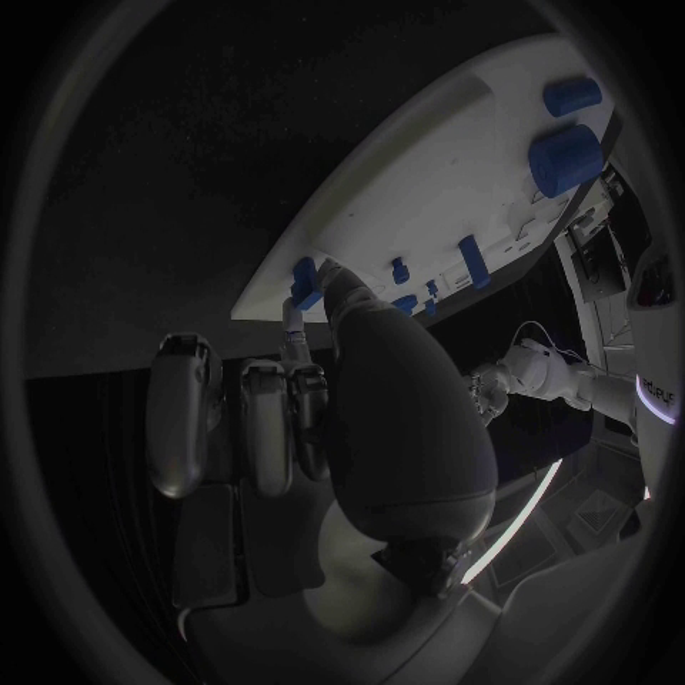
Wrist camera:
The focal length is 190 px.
1. Compare the depth of the spot at (300, 276) and the spot at (259, 331); which is closer to the camera? Tell me briefly.
The spot at (300, 276) is closest.
2. How far is the spot at (488, 180) from me, looking through this camera (millimetres)? Tell me briefly.
Around 83 mm.
3. Quick one: depth of the spot at (468, 170) (millimetres)? Tell me briefly.
That's 76 mm.
4. Between the spot at (259, 331) and the spot at (357, 173), how far is it (millimetres)? Tell me briefly.
Looks like 199 mm.
5. Find the distance between the spot at (357, 173) and the camera. Give it in millimetres. Tell me briefly.
The camera is 80 mm from the spot at (357, 173).
6. Depth of the spot at (340, 230) from the viewer (millimetres)? Tell me briefly.
Approximately 99 mm.
7. Give the depth of the spot at (326, 250) relative to the camera. Give it in millimetres. Tell me briefly.
111 mm from the camera.
8. The spot at (340, 230) is how far from the spot at (488, 180) (millimetres)? Tell me briefly.
~102 mm
